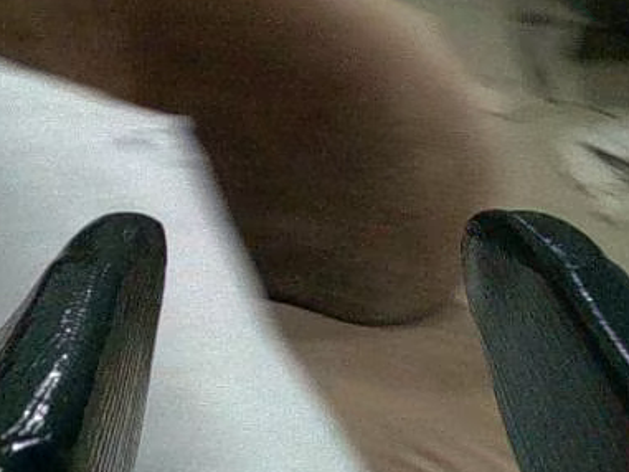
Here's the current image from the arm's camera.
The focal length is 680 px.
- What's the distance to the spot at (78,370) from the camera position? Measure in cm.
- About 6.3 centimeters from the camera.
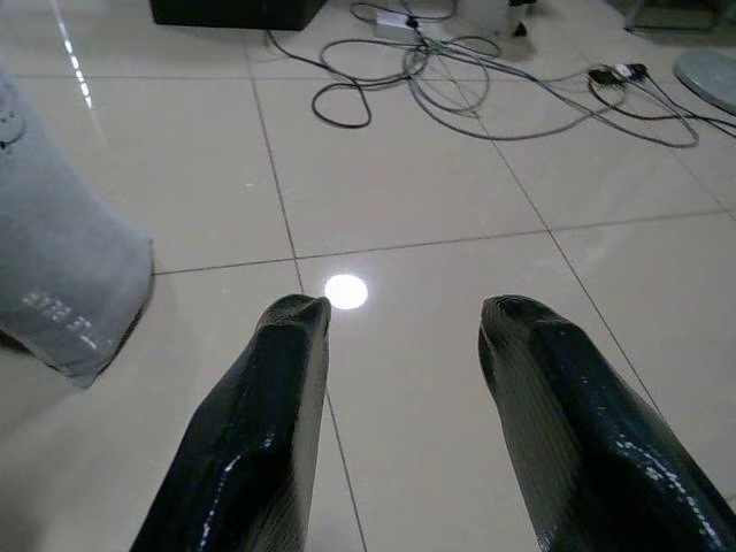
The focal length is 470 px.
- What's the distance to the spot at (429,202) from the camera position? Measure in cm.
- About 94.9 centimeters from the camera.
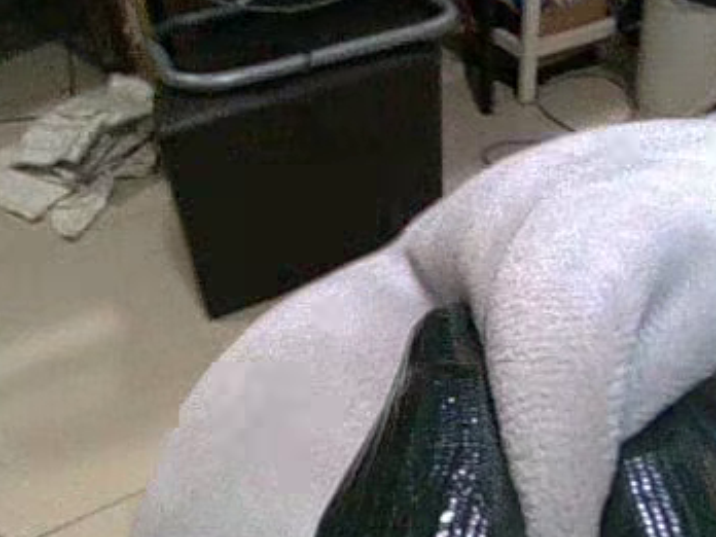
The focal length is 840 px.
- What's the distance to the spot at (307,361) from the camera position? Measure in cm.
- About 13.4 centimeters from the camera.
